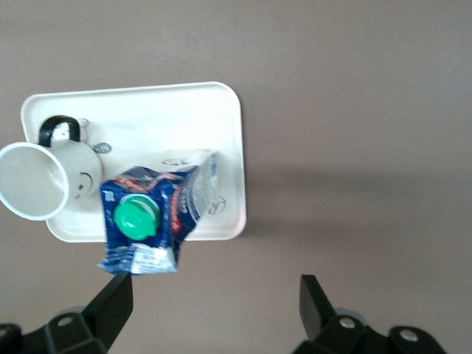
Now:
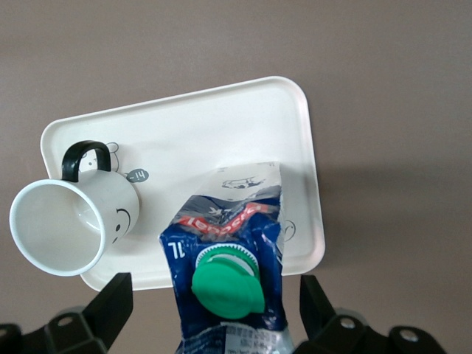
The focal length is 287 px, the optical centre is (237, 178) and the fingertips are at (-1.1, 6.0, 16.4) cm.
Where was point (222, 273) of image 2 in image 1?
[132, 210]
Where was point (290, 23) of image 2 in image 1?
[233, 41]
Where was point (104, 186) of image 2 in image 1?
[72, 153]
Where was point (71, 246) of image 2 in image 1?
[40, 198]
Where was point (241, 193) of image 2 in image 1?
[169, 169]
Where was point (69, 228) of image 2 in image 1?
[40, 183]
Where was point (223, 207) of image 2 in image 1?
[155, 176]
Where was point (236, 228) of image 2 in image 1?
[151, 187]
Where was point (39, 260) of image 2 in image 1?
[12, 205]
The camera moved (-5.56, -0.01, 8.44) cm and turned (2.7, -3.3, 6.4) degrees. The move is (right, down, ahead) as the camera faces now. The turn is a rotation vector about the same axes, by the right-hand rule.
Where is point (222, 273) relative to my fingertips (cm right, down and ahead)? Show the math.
Match in image 1: (132, 210)
Lens distortion: small
With the camera's turn undone = (132, 210) rotated by (-2.7, 3.3, -6.4) degrees = (155, 234)
Parallax in x = 155 - 222 = -67 px
Pixels from centre = 155 - 237 = -82 px
Depth = (focal length × move right - pixels from centre × move ahead) / parallax = (287 × (-5.56) - (-82) × 8.44) / (-67) = (-1595.72 - (-692.08)) / (-67) = -903.64 / (-67) = 13.5 cm
Right of the camera = (x - centre x) × depth / focal length = (222 - 237) × 13.5 / 287 = -0.7 cm
Down from the camera = (y - centre y) × depth / focal length = (273 - 178) × 13.5 / 287 = 4.5 cm
Offset = (right, down, depth) - fingertips = (-0.7, 4.5, 13.5) - (-1.1, 6.0, 16.4) = (0.4, -1.5, -2.9) cm
Would the fingertips close on that exact spot? maybe
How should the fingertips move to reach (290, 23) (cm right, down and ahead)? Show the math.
Match in image 1: (233, 41)
Lens distortion: small
With the camera's turn undone = (233, 41) rotated by (-2.7, 3.3, -6.4) degrees = (235, 58)
Parallax in x = 235 - 290 = -55 px
Pixels from centre = 235 - 237 = -2 px
Depth = (focal length × move right - pixels from centre × move ahead) / parallax = (287 × (-5.56) - (-2) × 8.44) / (-55) = (-1595.72 - (-16.88)) / (-55) = -1578.84 / (-55) = 28.7 cm
Right of the camera ≈ 5.4 cm
Down from the camera ≈ -15.7 cm
Offset = (right, down, depth) - fingertips = (5.4, -15.7, 28.7) - (-1.1, 6.0, 16.4) = (6.5, -21.7, 12.3) cm
Would the fingertips close on that exact spot? no
